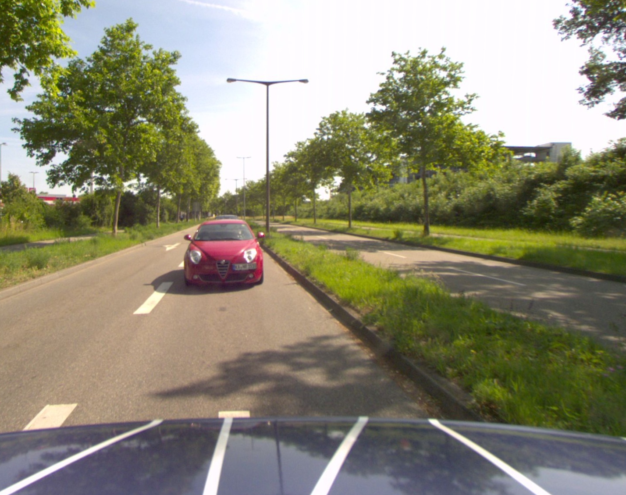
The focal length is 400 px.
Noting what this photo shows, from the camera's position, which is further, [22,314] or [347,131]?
[347,131]

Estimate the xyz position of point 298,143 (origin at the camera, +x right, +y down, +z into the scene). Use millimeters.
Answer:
(-2437, -14195, 54252)

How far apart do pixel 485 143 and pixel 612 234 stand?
9368mm

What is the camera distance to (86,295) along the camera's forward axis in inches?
315

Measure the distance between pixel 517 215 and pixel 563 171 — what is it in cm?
603

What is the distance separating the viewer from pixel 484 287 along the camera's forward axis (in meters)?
10.5

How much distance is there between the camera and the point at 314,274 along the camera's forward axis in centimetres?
915

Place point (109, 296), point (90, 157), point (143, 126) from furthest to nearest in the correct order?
point (143, 126) > point (90, 157) > point (109, 296)

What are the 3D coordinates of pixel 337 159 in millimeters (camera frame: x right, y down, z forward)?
(1796, -7904, 36398)

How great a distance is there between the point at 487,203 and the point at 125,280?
34143 mm

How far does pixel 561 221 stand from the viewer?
31.0 meters

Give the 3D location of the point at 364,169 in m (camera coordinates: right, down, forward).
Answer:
(3.86, -6.57, 34.78)

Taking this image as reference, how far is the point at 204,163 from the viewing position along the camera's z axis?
49.1 m

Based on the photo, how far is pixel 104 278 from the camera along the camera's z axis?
10.2 meters

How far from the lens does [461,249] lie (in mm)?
19117

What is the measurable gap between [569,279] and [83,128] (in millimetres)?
18387

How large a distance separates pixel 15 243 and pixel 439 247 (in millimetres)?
22746

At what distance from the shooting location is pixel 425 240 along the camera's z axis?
23.6m

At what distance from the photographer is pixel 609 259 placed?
1490cm

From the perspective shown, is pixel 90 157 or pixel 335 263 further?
pixel 90 157

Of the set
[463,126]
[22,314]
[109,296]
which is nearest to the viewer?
[22,314]

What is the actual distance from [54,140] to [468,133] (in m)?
21.1
